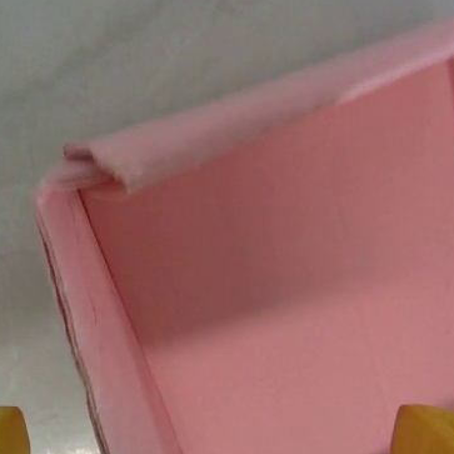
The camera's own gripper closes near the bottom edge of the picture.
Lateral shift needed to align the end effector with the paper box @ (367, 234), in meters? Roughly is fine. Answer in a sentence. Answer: To line the gripper up with the paper box @ (367, 234), it needs to move 0.04 meters to the right.
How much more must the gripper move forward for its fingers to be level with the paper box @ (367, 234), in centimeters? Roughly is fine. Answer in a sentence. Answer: The gripper's remaining advance to be level with the paper box @ (367, 234) is 5 centimeters.
